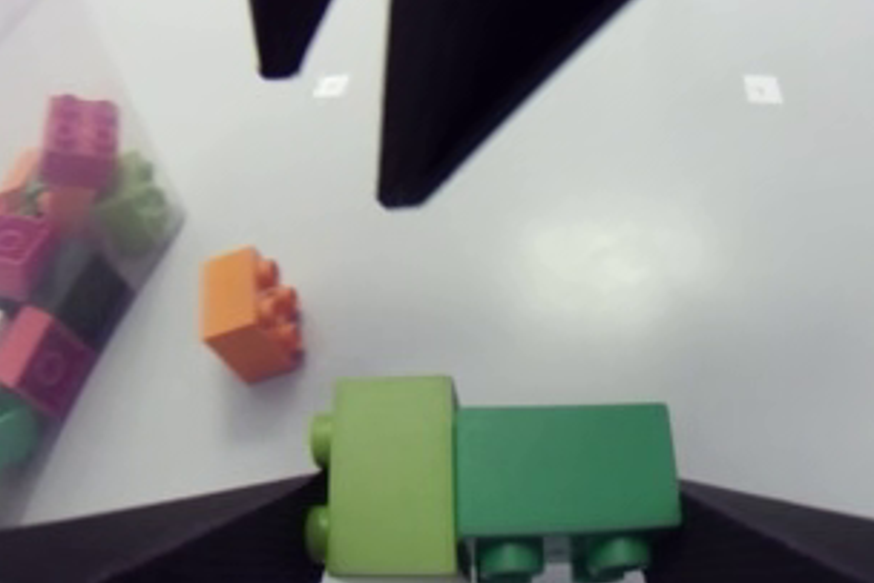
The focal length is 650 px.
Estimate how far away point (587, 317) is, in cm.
20.2
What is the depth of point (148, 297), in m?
0.242
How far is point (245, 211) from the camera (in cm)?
25.7
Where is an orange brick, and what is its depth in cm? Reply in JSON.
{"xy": [251, 305], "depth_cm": 18.9}
